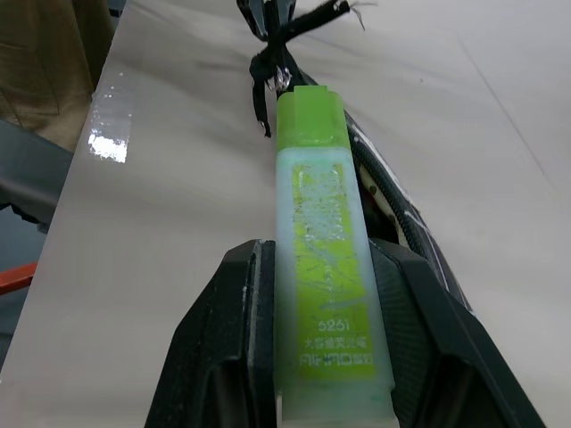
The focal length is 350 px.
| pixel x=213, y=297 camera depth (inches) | 2.7 |
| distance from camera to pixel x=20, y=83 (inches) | 18.4 |
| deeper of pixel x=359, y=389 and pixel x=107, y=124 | pixel x=107, y=124 |
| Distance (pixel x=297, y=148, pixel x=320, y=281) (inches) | 1.8 |
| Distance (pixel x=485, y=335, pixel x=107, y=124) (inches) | 11.0 |
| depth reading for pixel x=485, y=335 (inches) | 2.4 |
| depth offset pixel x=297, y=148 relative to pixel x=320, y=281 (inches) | 1.1 |
